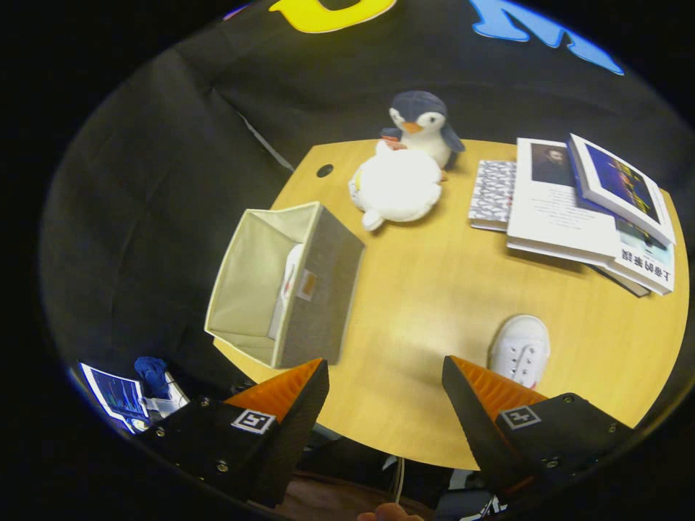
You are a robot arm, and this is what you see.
From the camera, how far is the plush penguin @ 421,124? No need to be exact.
=> 13 inches
Distance of the white plush toy @ 397,187 relative to the round wooden table @ 421,289? No need to be exact.
=> 8 inches
From where this photo was taken, how far away is the surface at 406,446? No need to be exact.
=> 11 inches
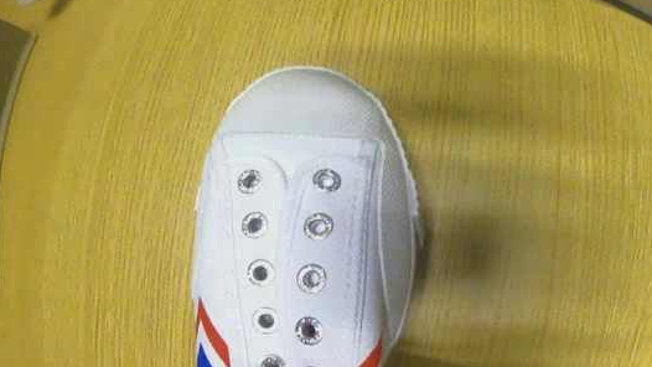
From the camera, how far is the surface at 31,82? No need to be exact.
=> 12 inches
Distance of the surface at 138,171 relative to the surface at 460,309? No need to be exact.
=> 8 inches
From where this photo was taken, how far away is the surface at 431,47? No need to be exact.
=> 8 inches
